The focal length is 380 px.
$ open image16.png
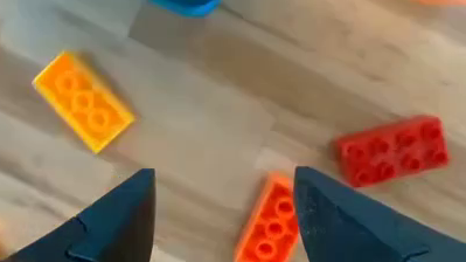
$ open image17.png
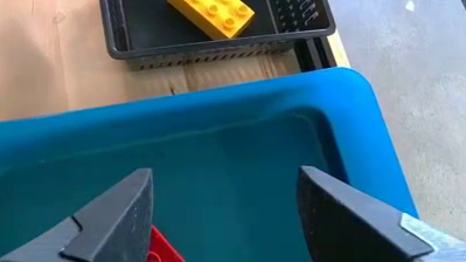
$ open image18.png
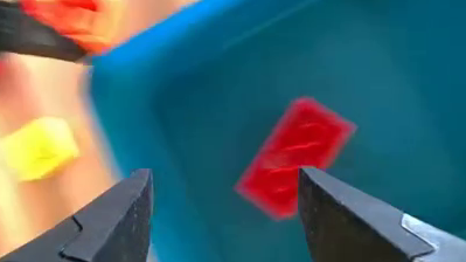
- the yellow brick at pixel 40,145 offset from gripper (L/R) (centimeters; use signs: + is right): -11.8
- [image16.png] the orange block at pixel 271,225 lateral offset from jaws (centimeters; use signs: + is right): 4.3
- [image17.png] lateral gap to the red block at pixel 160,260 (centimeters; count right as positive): -3.0
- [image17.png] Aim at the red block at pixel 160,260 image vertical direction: down
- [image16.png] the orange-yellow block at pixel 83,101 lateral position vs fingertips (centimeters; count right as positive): -8.4
